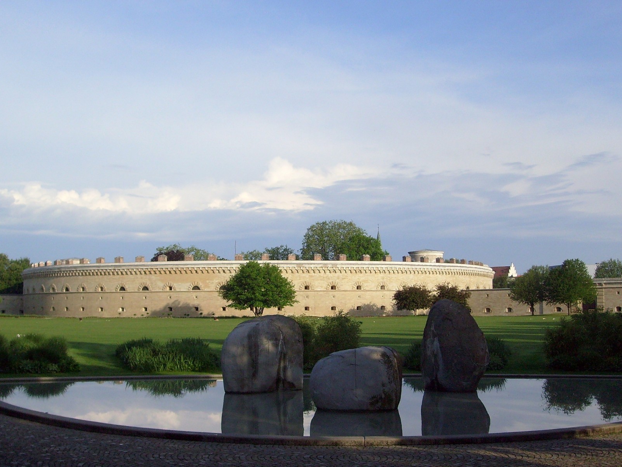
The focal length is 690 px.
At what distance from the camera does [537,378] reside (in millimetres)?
15087

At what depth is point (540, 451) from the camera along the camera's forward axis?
7712mm

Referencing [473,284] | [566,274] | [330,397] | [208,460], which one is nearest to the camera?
[208,460]

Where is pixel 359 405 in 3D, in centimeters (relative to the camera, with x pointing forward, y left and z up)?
(1044, -74, -261)

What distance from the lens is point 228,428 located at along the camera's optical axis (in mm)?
9161

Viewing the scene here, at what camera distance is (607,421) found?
9.45m

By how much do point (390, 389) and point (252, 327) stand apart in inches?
118

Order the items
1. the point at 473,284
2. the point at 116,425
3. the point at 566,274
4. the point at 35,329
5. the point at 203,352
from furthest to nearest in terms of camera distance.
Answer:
the point at 473,284
the point at 566,274
the point at 35,329
the point at 203,352
the point at 116,425

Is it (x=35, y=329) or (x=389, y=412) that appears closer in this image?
(x=389, y=412)

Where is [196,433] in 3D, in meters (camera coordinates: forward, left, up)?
(8.28, 1.38, -2.42)

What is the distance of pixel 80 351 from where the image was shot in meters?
21.6

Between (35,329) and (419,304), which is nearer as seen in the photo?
(35,329)

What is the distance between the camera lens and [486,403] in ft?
36.6

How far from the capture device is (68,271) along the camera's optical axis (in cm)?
6827

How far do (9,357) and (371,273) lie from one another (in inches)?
2043

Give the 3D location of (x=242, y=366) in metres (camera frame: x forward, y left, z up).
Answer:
(12.23, 1.22, -2.36)

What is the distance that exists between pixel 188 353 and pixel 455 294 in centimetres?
4530

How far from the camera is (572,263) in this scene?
6264cm

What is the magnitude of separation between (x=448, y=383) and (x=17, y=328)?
3276cm

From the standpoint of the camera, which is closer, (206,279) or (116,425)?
(116,425)

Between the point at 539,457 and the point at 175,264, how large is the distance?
59.9 metres

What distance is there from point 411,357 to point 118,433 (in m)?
10.3

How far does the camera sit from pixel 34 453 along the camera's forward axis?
297 inches
